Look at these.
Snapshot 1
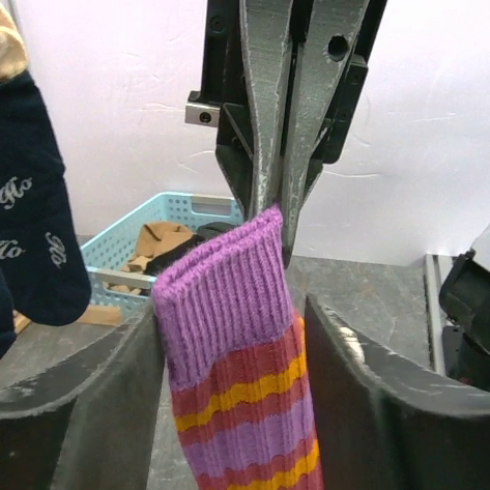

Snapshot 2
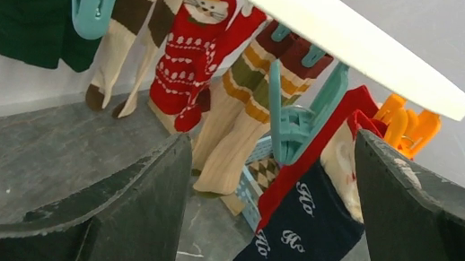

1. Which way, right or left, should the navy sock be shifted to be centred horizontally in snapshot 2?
left
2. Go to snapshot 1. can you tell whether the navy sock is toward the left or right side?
left
